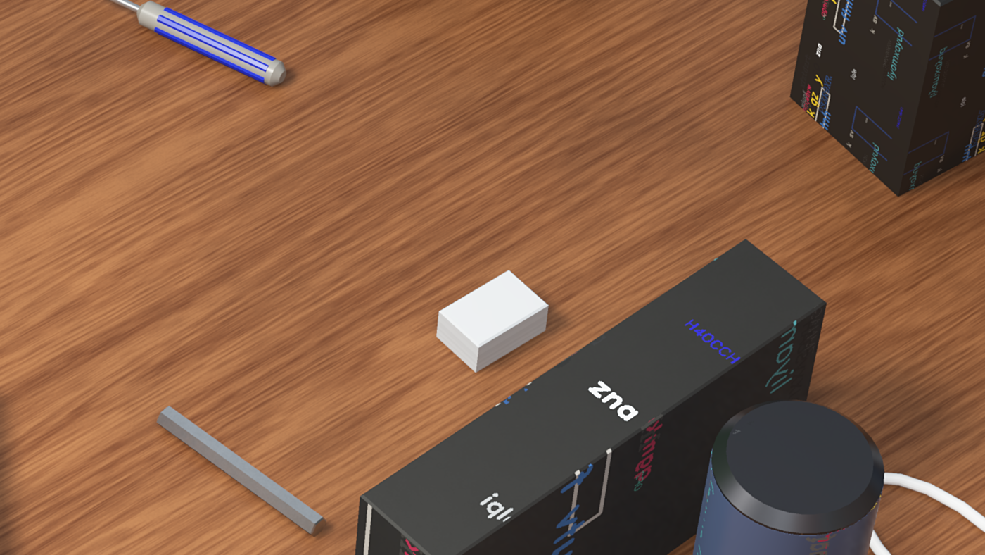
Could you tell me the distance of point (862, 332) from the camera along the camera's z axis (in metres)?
1.399

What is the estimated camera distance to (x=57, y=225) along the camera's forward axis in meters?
1.404

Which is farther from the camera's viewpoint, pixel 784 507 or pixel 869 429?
pixel 869 429

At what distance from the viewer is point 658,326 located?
4.194ft

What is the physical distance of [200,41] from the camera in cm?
146.3

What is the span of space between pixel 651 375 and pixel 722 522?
3.74 inches

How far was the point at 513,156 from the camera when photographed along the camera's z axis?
1.446 meters

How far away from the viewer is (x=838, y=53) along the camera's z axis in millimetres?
1439

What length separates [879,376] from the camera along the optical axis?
138.6cm

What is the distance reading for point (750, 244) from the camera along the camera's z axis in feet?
4.287

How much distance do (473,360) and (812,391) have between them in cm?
12.1

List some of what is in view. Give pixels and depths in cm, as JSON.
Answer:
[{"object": "screwdriver", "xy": [208, 42], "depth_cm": 146.1}]

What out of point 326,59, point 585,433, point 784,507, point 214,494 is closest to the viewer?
point 784,507

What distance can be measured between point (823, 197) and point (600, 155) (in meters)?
0.084

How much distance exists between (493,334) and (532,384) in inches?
4.32

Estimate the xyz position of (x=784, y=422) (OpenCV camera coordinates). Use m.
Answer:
(0.089, 0.044, 1.189)

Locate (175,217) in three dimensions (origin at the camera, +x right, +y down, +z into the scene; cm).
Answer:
(-11.5, -2.2, 141.2)

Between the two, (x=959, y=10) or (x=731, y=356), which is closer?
(x=731, y=356)
